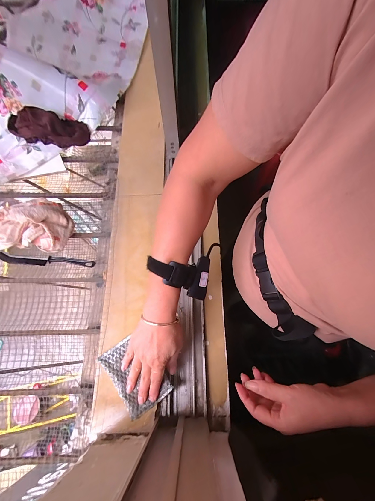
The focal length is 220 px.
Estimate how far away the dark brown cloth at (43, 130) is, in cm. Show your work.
Endpoints: (8, 118), (90, 140)
True size ≈ 21.1 cm
Apparent size = √((90 − 8)² + (140 − 118)²) = 85 px
Depth = focal length × true size / apparent size = 220 × 21.1 / 85 = 54.6 cm
